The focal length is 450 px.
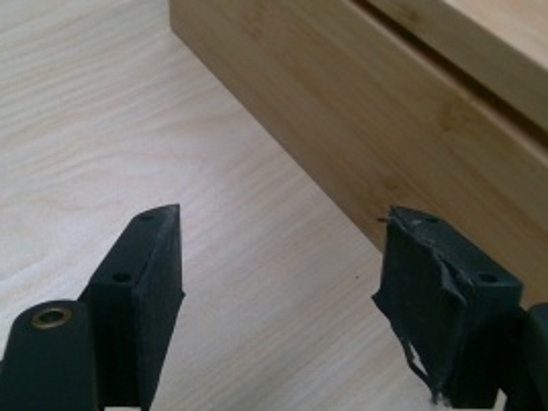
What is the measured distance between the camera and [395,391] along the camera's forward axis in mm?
145

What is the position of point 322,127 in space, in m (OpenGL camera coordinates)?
(0.017, 0.028, -0.165)

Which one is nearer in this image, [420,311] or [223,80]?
[420,311]

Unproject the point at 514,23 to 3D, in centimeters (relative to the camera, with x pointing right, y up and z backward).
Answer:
(5.3, 4.1, -10.3)

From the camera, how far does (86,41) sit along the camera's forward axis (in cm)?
21.3

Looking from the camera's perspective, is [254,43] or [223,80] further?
[223,80]

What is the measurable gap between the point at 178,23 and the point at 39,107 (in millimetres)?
76

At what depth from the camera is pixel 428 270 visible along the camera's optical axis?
82mm

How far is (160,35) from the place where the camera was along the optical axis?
0.221 m

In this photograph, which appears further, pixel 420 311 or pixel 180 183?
pixel 180 183

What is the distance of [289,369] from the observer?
0.144 metres

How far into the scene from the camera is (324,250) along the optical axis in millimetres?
169

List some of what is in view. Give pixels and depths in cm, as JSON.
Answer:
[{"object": "box", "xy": [450, 107], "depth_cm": 11.7}]

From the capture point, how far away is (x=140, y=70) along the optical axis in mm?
207

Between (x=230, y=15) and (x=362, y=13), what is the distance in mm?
69

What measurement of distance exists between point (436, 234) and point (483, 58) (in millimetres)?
45

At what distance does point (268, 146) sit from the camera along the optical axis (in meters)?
0.192

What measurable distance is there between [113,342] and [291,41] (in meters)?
0.119
